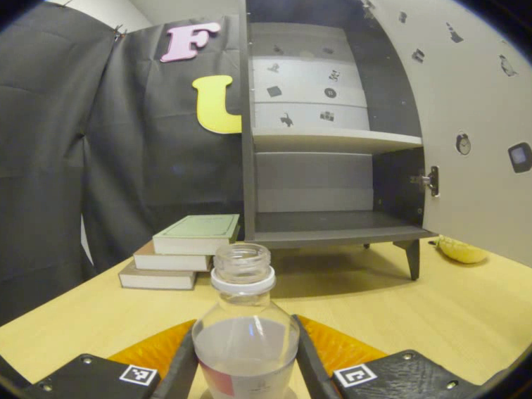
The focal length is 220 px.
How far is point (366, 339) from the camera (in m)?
0.250
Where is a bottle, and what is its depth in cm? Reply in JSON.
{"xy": [244, 331], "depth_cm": 10.3}
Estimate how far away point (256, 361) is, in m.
0.093
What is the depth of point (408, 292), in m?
0.356
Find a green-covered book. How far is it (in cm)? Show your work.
Pixel: (200, 233)
Edges: (153, 236), (236, 234)
Apparent size = √((236 − 153)² + (236 − 234)²) = 83 px
Real size ≈ 19.0 cm
Depth = focal length × real size / apparent size = 220 × 19.0 / 83 = 50.4 cm
